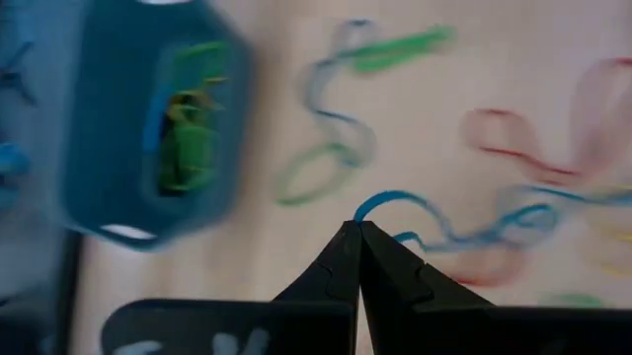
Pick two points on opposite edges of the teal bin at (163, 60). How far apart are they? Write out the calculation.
Actual size ≈ 15.0 cm
Opposite edges: (69, 112), (242, 135)
Size in pixels = √((242 − 69)² + (135 − 112)²) = 175 px
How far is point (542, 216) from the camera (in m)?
0.205
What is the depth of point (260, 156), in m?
0.288
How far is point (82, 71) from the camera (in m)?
0.275
